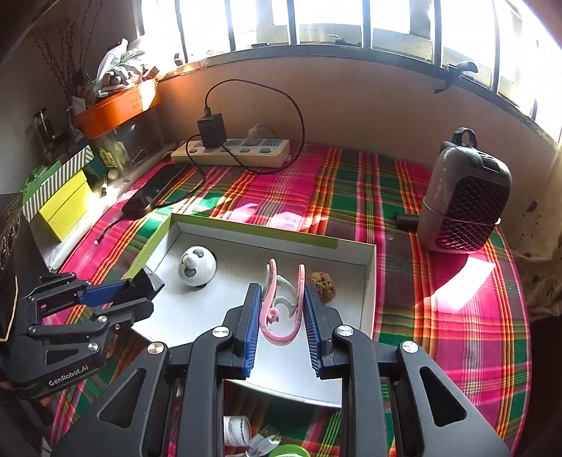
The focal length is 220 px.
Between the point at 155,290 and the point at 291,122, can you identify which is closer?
the point at 155,290

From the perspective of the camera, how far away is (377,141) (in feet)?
1.24

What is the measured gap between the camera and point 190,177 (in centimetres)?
38.0

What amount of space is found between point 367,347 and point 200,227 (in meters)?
0.23

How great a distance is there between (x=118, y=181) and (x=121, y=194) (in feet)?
0.27

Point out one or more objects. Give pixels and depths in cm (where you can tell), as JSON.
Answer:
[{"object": "shallow white box", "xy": [369, 292], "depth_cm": 17.8}, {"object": "white panda toy", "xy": [197, 265], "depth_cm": 21.2}, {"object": "dark phone", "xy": [158, 190], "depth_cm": 33.7}, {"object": "power strip", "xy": [235, 150], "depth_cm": 38.2}, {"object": "grey heater", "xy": [464, 197]}, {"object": "brown walnut", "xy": [325, 285], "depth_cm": 18.2}]

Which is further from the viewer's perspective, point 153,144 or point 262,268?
point 153,144

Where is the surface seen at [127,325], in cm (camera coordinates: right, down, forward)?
(-11.0, 6.5, 11.8)

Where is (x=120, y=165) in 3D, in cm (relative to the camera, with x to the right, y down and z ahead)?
(-40.8, -18.1, 42.2)

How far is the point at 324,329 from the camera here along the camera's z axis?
0.257 feet

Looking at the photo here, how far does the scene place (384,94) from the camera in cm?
30.3

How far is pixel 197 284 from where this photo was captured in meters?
0.21

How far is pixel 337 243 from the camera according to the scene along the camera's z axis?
8.02 inches

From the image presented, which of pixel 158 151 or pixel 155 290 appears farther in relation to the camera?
pixel 158 151

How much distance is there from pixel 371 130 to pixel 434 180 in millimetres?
242

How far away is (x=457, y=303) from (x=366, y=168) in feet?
0.90

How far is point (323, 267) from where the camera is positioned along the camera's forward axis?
0.22 metres

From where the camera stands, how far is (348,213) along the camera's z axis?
0.28m
